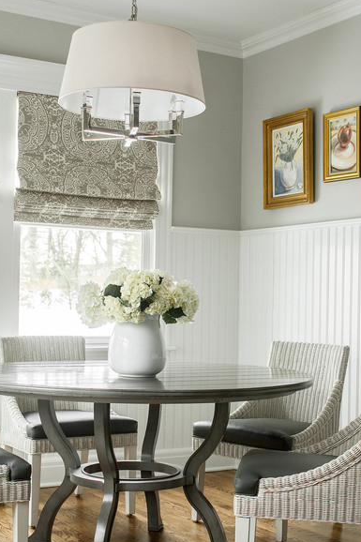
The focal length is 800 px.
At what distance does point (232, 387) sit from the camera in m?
2.81

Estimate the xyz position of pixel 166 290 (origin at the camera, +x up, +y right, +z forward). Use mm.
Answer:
(-77, -56, 3216)

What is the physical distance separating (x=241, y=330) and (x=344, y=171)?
1.37 m

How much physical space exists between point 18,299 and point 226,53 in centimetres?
212

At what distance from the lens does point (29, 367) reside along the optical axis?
349 cm

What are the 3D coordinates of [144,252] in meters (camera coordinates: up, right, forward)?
(0.11, -0.22, 5.03)

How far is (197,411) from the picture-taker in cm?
514

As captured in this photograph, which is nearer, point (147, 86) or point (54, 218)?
point (147, 86)

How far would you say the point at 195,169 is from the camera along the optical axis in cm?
521

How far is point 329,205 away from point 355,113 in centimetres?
54

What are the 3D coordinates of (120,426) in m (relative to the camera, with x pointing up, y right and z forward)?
(-0.74, -0.29, 3.82)

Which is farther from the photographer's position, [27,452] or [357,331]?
[357,331]

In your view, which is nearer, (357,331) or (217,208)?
(357,331)

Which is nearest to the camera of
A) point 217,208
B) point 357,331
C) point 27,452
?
point 27,452

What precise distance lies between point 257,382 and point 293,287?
190 centimetres

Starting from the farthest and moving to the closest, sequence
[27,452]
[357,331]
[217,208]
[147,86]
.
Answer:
[217,208] > [357,331] > [27,452] > [147,86]

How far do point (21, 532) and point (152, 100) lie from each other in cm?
173

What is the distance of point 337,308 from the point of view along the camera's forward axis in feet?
14.8

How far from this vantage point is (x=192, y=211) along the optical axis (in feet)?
17.0

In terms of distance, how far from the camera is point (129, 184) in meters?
4.91

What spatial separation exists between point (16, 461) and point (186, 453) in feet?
7.85

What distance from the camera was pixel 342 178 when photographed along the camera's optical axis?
14.8 ft

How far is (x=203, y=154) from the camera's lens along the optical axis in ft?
17.2
